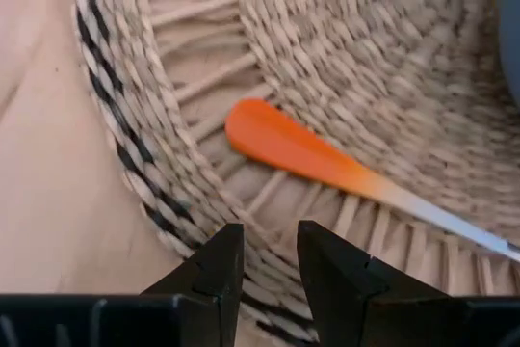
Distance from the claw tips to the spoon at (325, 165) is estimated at 3.0 centimetres.
